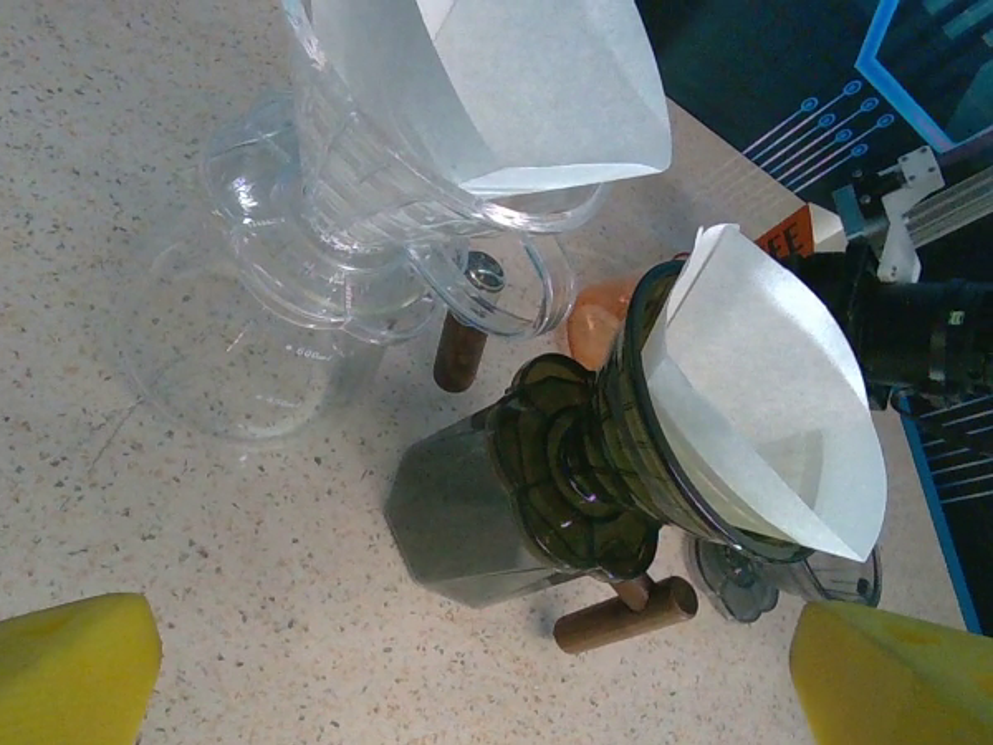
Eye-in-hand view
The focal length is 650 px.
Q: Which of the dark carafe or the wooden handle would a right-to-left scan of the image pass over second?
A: the dark carafe
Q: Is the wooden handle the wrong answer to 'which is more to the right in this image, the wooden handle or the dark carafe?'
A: no
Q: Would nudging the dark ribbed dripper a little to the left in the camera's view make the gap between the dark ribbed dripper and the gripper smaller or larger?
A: smaller
